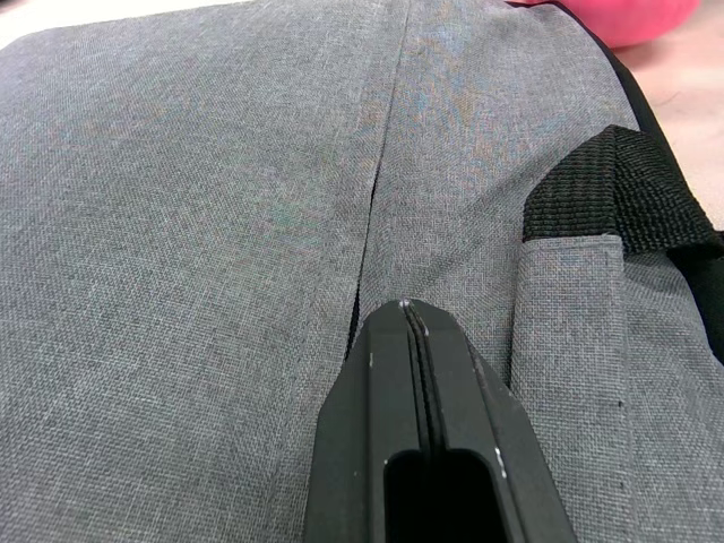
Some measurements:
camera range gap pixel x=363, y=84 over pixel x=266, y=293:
1.9 inches
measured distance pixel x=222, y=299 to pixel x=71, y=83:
5.0 inches
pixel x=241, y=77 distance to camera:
6.1 inches
